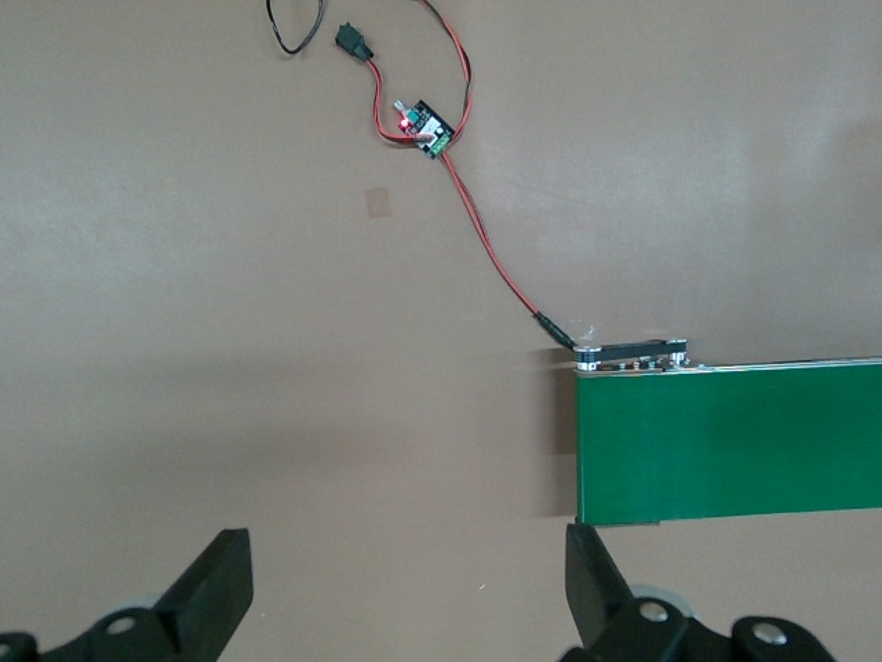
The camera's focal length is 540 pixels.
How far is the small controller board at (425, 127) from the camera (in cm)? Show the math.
Physical size ~ 6.7 cm
Edges: (396, 100), (445, 147)
Size in the image = sqrt((445 - 396)**2 + (147 - 100)**2) = 68 px
Depth = focal length * physical size / size in the image = 540 * 6.7 / 68 = 53.2 cm
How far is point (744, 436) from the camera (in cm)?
51.6
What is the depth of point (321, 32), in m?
0.524
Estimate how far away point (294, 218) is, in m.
0.546
